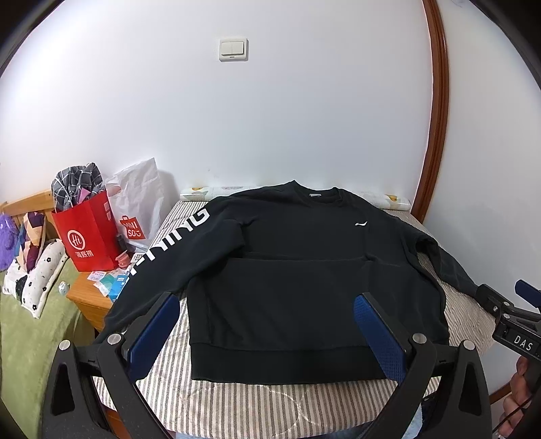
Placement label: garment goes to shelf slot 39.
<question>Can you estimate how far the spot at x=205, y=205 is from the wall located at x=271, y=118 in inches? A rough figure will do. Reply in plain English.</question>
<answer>I get 14 in.</answer>
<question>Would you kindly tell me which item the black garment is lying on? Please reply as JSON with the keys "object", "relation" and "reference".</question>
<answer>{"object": "black garment", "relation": "on", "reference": "striped surface"}</answer>
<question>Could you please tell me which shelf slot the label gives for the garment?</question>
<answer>Slot 39</answer>
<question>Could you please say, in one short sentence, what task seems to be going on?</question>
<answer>A long-sleeved garment seems to be laid out for folding.</answer>
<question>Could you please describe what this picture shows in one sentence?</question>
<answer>A black long-sleeved garment is spread out on a striped surface in front of a white wall, with bags to the left and gripper parts along the bottom and right edges.</answer>
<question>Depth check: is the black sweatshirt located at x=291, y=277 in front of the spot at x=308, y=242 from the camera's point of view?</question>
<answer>yes</answer>
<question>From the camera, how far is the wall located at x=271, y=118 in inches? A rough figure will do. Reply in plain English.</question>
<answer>The camera is 23 in from the wall located at x=271, y=118.</answer>
